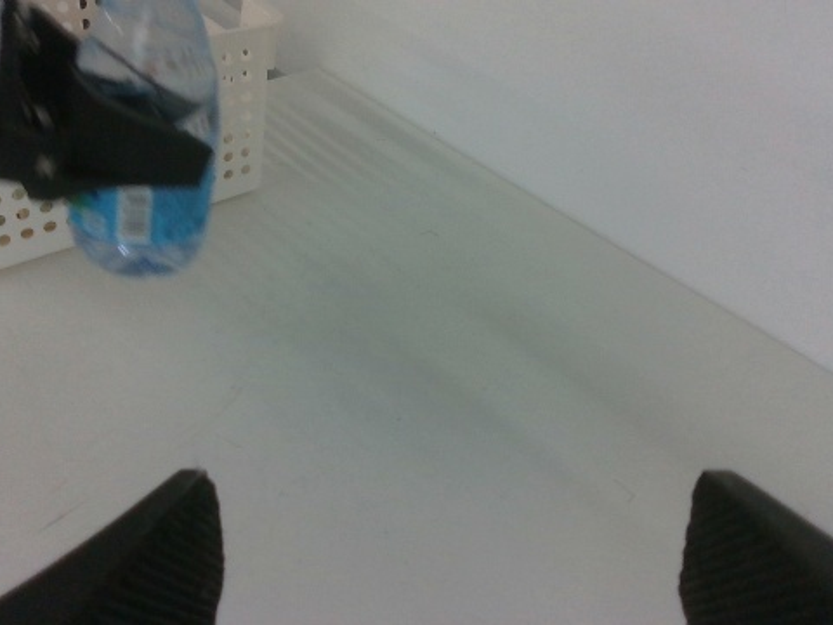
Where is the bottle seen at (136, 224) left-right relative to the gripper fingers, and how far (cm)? Left 13.1cm
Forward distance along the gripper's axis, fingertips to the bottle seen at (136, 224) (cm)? 24.0cm
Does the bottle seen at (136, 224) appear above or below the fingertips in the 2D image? Above
